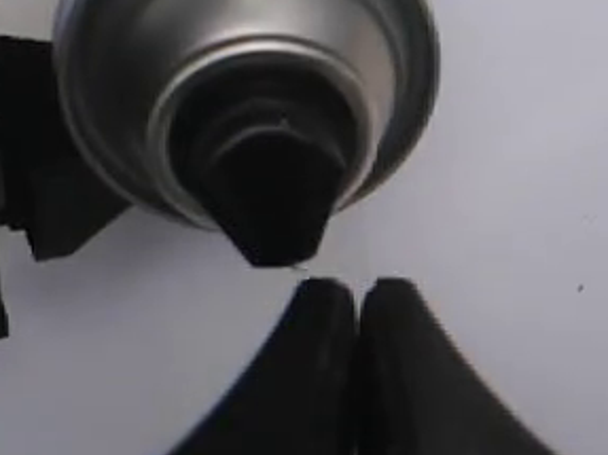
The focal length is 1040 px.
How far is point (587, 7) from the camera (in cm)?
25.8
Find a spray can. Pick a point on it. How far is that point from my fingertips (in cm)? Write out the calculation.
Where the fingertips would meet: pixel (354, 409), depth ≈ 12.0 cm
Spray can: pixel (246, 39), depth ≈ 14.2 cm
Ahead = object depth - fingertip depth = 14.2 - 12.0 = 2.2 cm
Right of the fingertips ≈ -1.4 cm
Down from the fingertips ≈ -4.4 cm
Distance = √(ahead² + right² + down²) = √(2.2² + (-1.4)² + (-4.4)²) = 5.1 cm
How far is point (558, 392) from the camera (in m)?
0.221
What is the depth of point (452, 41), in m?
0.268
